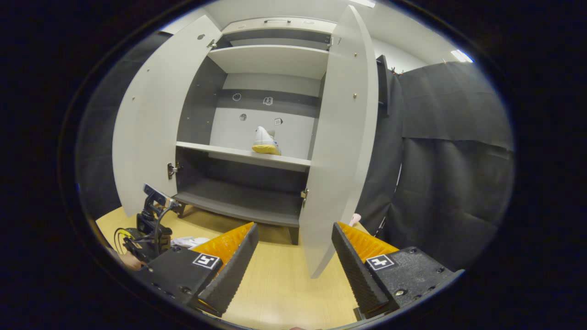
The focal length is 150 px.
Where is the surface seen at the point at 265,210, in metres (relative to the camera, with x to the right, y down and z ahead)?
(-0.093, 0.151, 0.447)

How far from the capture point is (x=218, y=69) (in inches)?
18.02

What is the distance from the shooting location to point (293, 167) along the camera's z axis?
638 mm

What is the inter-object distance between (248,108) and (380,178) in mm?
994

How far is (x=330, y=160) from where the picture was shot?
0.24 metres

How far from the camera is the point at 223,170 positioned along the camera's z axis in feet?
2.09

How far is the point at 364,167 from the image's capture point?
0.15 metres

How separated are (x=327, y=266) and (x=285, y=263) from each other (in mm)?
135

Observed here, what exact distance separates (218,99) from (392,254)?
0.82 metres

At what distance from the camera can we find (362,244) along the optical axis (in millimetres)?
95

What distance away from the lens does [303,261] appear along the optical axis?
1.187 feet

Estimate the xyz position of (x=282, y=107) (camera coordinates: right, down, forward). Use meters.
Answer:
(-0.056, -0.313, 0.603)

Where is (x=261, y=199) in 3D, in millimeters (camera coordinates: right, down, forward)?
(-125, 129, 525)

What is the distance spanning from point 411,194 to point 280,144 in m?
0.97

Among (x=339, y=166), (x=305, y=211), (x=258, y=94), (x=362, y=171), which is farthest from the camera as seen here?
(x=258, y=94)

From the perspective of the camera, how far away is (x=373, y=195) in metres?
0.98

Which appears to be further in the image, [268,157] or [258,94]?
[258,94]

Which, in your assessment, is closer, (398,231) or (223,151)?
(223,151)

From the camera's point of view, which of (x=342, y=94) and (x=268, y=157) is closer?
(x=342, y=94)

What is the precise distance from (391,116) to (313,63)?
2.579 feet

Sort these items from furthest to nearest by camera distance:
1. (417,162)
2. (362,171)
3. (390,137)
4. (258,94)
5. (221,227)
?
1. (390,137)
2. (417,162)
3. (258,94)
4. (221,227)
5. (362,171)

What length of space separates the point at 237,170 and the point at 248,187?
0.350 feet

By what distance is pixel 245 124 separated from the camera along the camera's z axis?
0.61m
